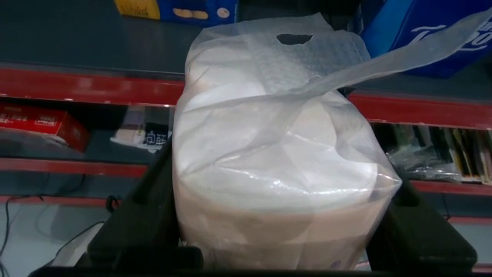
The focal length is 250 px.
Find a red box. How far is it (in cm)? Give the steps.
Pixel: (50, 124)
Endpoints: (41, 138), (46, 109)
Apparent size = sqrt((46 - 41)^2 + (138 - 109)^2) = 29 px
Actual size: about 7.0 cm
Depth = focal length * actual size / apparent size = 250 * 7.0 / 29 = 60.3 cm
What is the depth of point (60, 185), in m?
1.02
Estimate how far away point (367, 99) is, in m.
0.34
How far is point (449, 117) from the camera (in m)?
0.36
